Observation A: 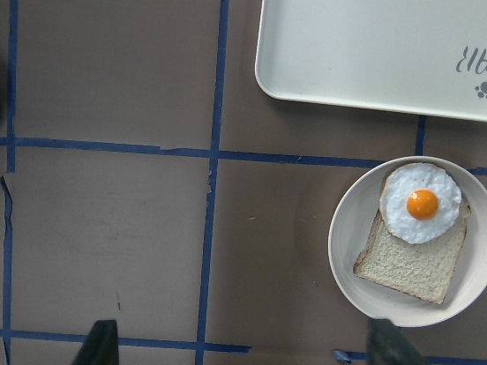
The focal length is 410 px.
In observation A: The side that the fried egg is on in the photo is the right.
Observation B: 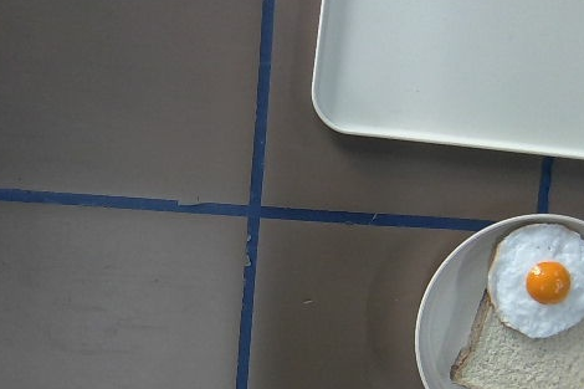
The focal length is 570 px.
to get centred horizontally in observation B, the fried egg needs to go left.
